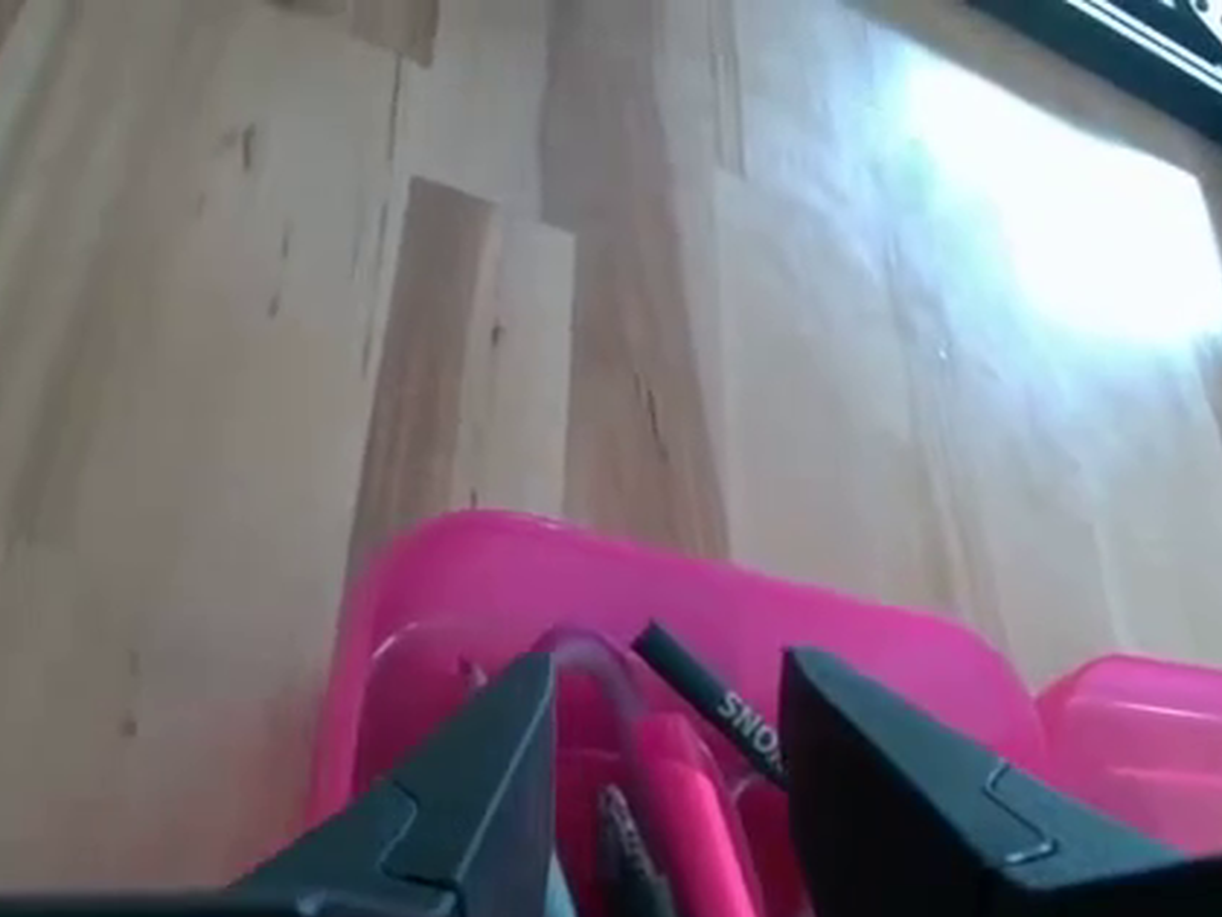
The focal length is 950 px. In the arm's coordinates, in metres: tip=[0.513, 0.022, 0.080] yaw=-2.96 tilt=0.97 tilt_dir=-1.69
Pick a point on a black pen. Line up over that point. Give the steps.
Black pen: pixel (702, 697)
Where the gripper would land: (464, 836)
Error right in the picture ≈ 0.036 m
Error up in the picture ≈ 0.023 m
Picture right, in the arm's axes = (cos(yaw), sin(yaw)) = (cos(-2.96), sin(-2.96)) = (-0.984, -0.181)
Picture up, in the arm's axes = (-sin(yaw), cos(yaw)) = (0.181, -0.984)
Move = error right * picture right + error up * picture up = 0.036 * (-0.984, -0.181) + 0.023 * (0.181, -0.984) = (-0.031, -0.029) m
Target = tip + move = (0.513, 0.022) + (-0.031, -0.029) = (0.482, -0.007) m
Length of the move = sqrt((-0.031)^2 + (-0.029)^2) = 0.042 m
Lined up before moving (within 0.02 m)? 0.042 >= 0.02, so no
